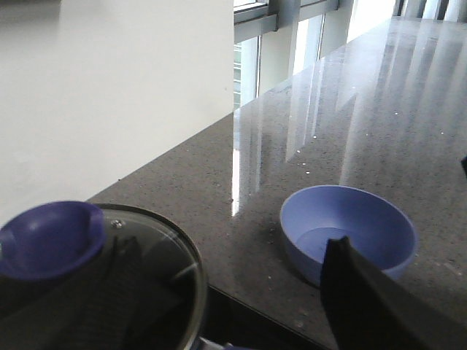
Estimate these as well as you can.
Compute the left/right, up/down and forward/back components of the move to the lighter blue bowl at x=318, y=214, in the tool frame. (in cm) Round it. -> The gripper should go 12 cm to the right, 16 cm down and 32 cm forward.
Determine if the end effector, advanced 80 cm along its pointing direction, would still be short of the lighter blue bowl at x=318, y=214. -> no
